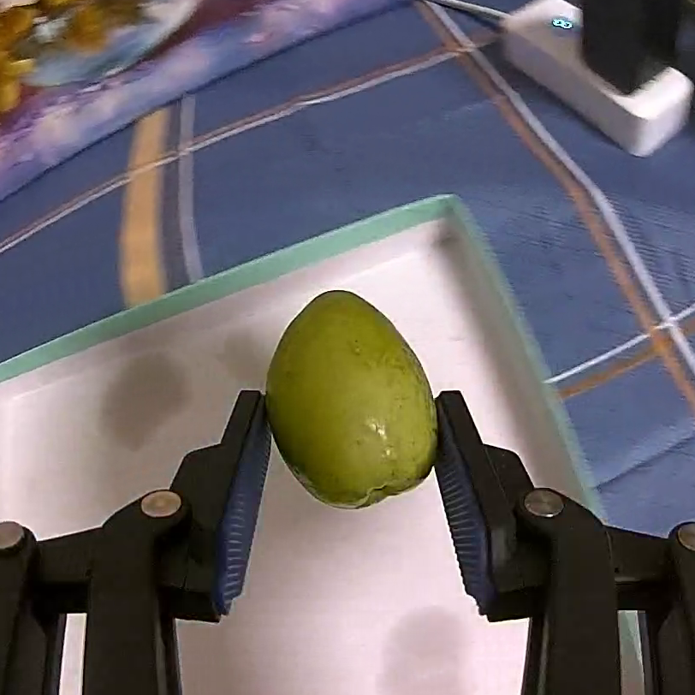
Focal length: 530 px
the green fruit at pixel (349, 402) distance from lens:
10.4 centimeters
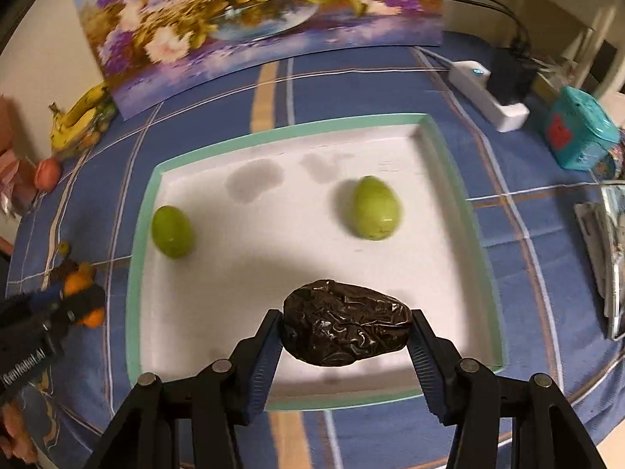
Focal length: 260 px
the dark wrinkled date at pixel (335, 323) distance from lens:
9.8 centimeters
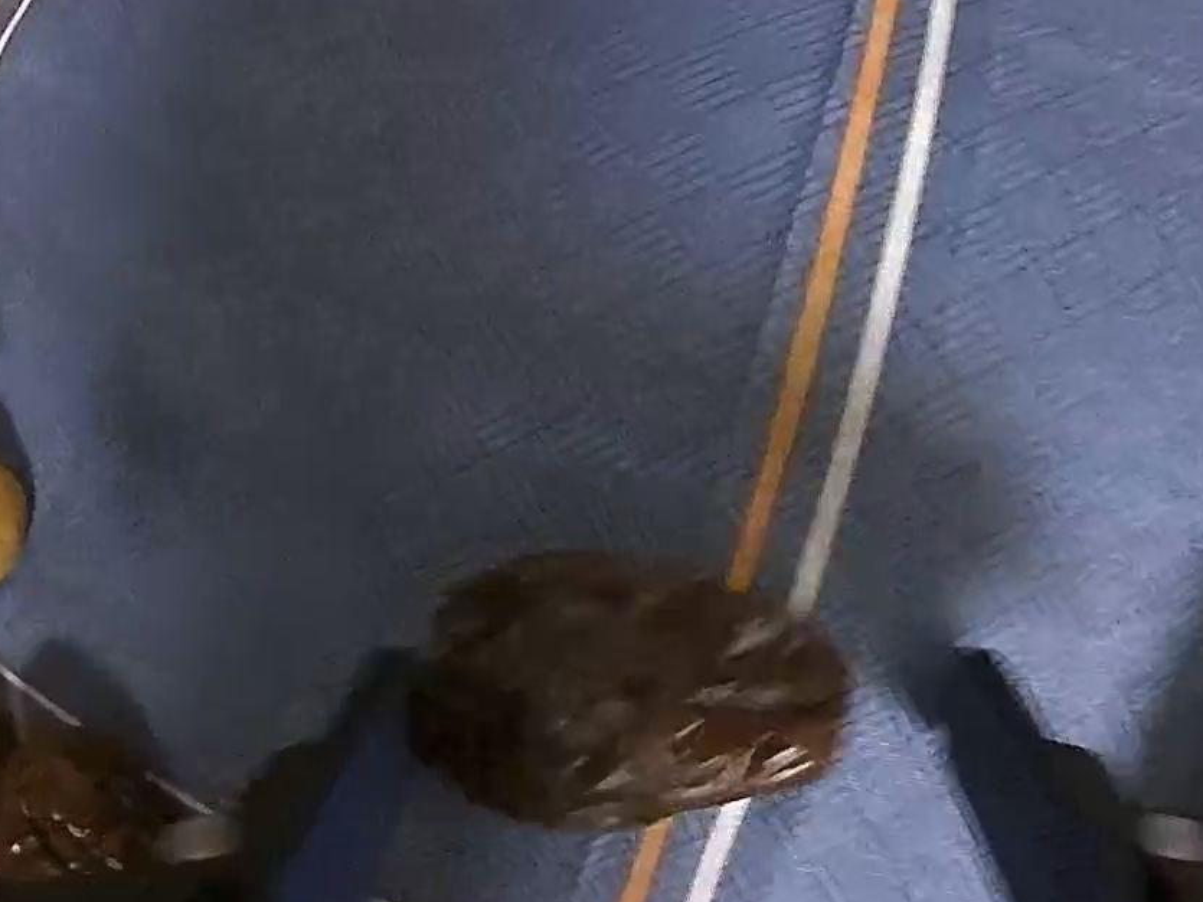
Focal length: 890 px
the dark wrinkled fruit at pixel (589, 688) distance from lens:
10.4 centimeters
